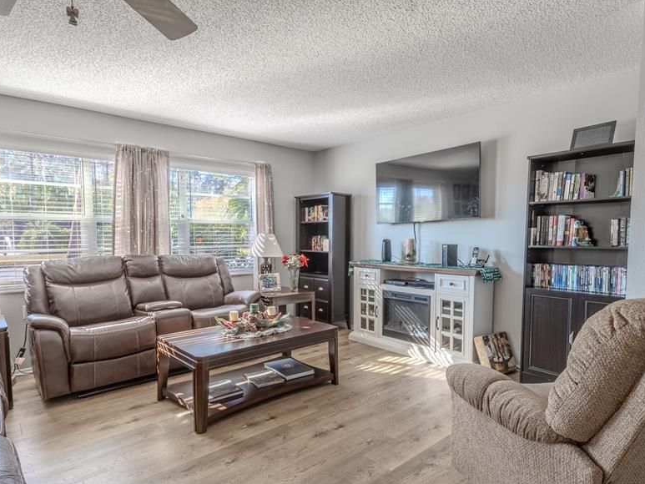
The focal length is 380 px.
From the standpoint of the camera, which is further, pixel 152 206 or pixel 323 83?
pixel 152 206

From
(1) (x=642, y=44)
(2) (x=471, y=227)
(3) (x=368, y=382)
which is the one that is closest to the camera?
(1) (x=642, y=44)

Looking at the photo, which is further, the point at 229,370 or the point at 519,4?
the point at 229,370

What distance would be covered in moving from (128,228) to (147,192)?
44cm

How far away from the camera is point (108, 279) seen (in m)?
3.52

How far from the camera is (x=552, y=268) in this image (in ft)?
10.8

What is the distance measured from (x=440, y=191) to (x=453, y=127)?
0.72m

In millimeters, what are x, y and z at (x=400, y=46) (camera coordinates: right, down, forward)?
(511, -1297, 2653)

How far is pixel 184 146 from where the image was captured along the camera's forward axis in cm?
448

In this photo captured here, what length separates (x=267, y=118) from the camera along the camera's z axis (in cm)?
420

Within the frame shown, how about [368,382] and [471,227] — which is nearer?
[368,382]

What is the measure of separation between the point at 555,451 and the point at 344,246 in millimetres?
4006

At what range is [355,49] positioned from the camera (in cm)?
268

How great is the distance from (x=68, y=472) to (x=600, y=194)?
4082mm

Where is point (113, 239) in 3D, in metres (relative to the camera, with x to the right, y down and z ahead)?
(-2.24, -0.03, 3.95)

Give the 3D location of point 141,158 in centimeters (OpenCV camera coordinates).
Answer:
(-197, -90, 406)

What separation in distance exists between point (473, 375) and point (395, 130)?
3665 mm

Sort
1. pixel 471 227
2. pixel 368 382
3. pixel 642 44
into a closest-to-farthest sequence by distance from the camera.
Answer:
pixel 642 44 → pixel 368 382 → pixel 471 227

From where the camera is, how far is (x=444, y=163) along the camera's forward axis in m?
4.17

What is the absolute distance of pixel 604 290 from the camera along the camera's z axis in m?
3.04

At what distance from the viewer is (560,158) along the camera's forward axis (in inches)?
130

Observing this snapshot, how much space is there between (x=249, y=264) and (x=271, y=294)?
1.07 metres

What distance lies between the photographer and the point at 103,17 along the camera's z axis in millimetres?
2167
